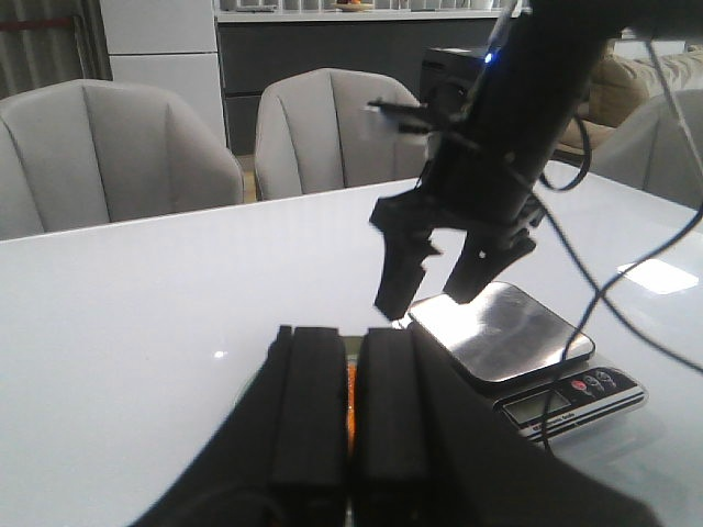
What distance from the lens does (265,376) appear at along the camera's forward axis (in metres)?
0.096

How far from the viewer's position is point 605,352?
1.813 feet

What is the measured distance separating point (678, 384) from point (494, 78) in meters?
0.372

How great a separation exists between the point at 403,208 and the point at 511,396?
21.7cm

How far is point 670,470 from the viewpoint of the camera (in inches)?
16.50

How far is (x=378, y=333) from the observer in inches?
4.59

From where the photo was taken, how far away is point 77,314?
61.2cm

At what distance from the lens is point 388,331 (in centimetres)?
11.8

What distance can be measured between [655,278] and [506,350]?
1.052 ft

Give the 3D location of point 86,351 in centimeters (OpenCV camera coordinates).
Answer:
(-27.0, 11.5, 55.2)

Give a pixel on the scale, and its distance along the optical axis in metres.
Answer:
(501, 335), 0.514 metres

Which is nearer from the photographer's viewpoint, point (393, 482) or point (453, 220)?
point (393, 482)

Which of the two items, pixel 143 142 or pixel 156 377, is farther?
pixel 143 142

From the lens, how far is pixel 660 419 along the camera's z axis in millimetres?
468

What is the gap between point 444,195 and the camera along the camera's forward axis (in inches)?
13.74

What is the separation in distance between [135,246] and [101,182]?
379 mm

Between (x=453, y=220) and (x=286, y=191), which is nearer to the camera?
(x=453, y=220)

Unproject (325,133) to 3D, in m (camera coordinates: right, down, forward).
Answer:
(-0.063, -0.248, 1.261)
